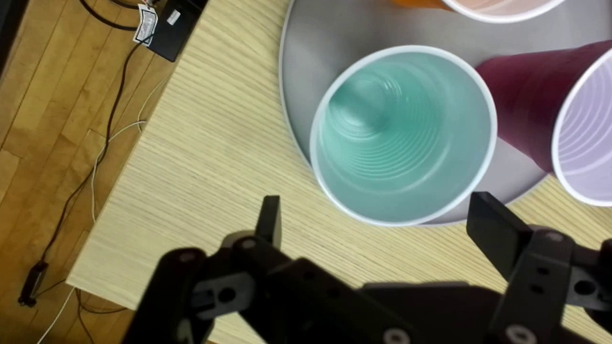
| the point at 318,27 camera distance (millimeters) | 259 |
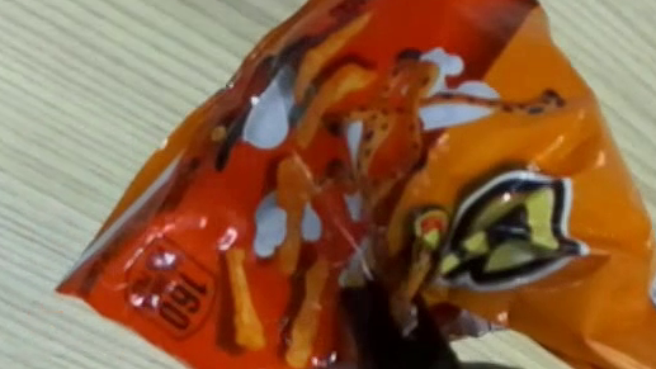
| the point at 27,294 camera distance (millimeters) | 311 |
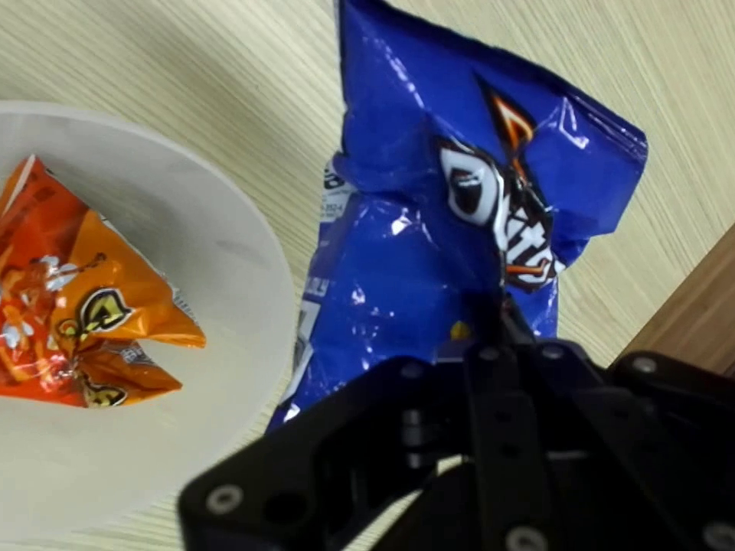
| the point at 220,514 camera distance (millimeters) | 82 |
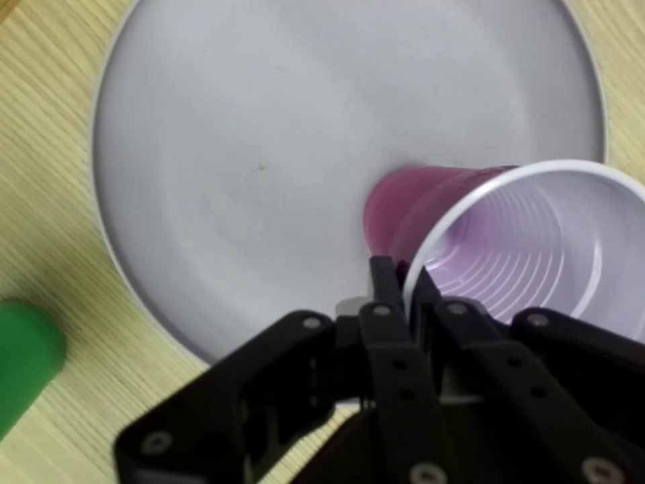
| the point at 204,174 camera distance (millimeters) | 265 |
